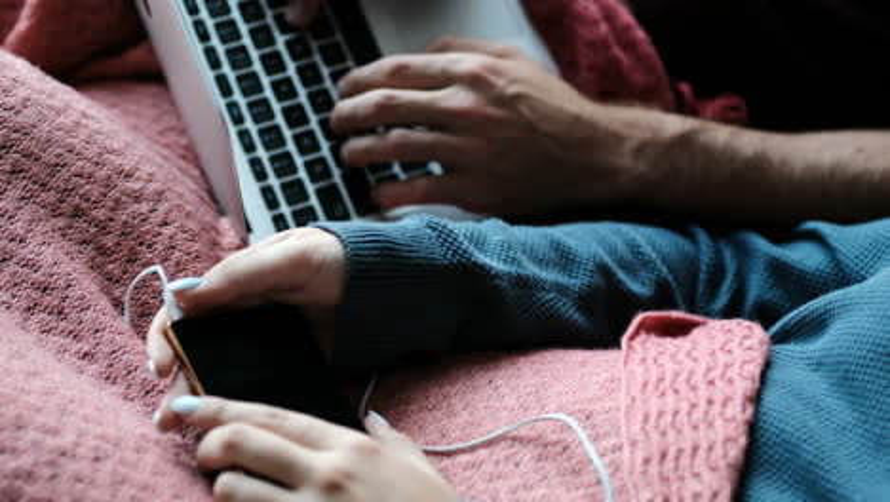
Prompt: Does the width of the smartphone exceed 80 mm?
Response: No

